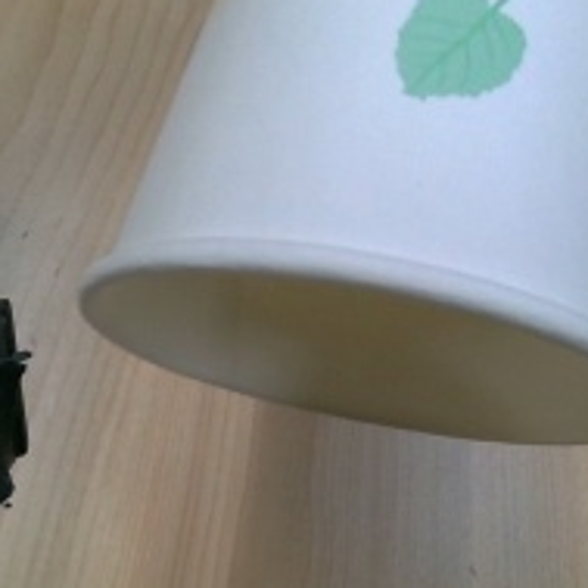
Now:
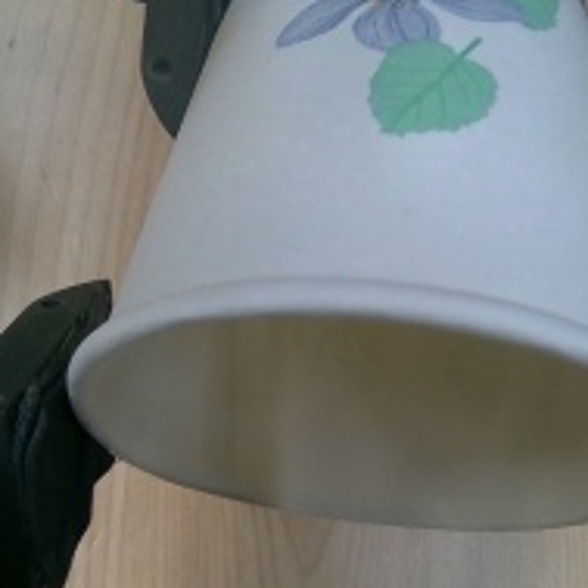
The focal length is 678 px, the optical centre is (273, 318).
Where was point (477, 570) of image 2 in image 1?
out of view
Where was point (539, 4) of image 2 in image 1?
moved
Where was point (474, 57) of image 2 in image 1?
moved
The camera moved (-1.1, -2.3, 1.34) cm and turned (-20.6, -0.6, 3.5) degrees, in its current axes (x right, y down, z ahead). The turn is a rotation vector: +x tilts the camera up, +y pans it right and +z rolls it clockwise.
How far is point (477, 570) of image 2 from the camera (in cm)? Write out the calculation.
In image 1: out of view, so can't triangulate
Estimated depth ≈ 19.6 cm
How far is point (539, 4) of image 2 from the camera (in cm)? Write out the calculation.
In image 1: it moved, so can't triangulate
Estimated depth ≈ 7.4 cm
